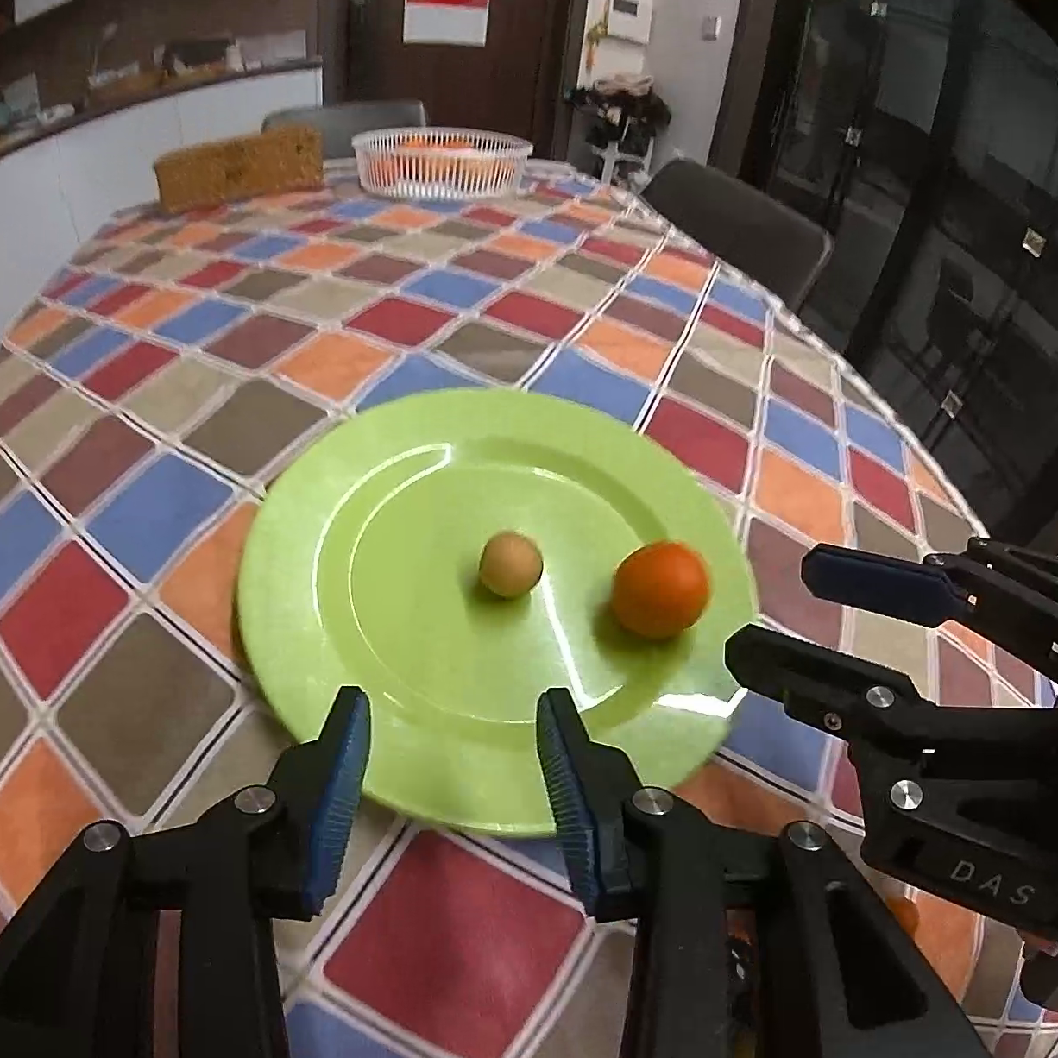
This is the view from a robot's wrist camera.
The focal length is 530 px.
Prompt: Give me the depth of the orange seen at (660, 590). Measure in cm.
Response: 18.9 centimetres

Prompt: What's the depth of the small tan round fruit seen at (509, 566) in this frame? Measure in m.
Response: 0.206 metres

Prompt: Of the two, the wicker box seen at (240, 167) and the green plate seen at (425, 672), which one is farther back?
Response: the wicker box

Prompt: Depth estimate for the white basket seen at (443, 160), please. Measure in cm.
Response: 54.6 centimetres

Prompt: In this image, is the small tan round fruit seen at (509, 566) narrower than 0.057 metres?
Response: yep

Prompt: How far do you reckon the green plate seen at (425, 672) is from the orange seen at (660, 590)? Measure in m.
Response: 0.094 metres

